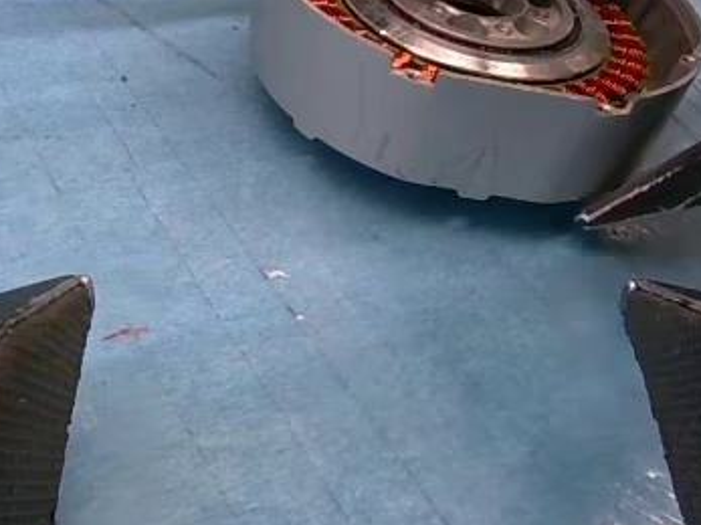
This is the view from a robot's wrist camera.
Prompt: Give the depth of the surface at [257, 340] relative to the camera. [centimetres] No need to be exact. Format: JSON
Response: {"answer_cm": 13}

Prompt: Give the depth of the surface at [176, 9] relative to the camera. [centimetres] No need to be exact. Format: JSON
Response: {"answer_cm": 20}

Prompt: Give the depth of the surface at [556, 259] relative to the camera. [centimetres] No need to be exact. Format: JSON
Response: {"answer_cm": 16}

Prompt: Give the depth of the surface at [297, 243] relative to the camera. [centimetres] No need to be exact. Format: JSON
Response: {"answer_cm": 15}

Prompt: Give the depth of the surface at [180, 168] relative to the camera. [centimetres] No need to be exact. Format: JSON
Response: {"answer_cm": 16}

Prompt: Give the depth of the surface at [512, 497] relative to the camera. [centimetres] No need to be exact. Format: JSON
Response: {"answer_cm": 12}

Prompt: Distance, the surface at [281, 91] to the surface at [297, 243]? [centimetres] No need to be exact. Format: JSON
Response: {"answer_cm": 3}

